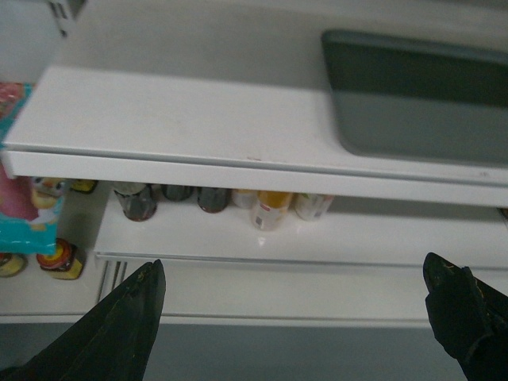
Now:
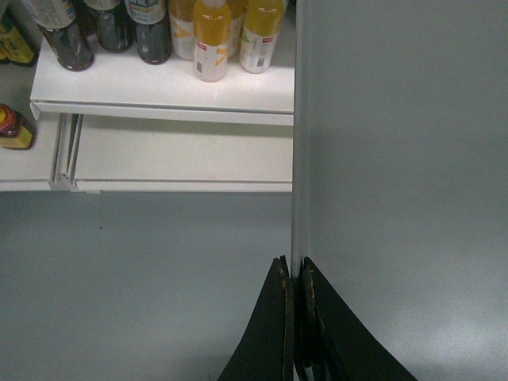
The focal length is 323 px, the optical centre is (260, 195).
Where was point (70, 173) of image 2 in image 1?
hidden
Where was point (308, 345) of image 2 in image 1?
on the gripper
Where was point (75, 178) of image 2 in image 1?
hidden
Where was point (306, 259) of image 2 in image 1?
on the gripper
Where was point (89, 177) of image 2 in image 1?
hidden
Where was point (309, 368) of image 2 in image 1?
on the gripper
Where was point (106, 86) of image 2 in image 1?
[166, 236]
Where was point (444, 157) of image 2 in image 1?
out of view
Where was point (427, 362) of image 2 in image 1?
out of view
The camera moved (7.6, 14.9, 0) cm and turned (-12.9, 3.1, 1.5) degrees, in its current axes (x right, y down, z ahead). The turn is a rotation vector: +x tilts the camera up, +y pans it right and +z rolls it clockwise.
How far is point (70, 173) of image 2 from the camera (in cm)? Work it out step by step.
In image 1: hidden, so can't triangulate
Estimated depth: about 77.7 cm
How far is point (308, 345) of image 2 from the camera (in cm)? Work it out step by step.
In image 1: it moves with the camera, so can't triangulate
Estimated depth: about 8.3 cm
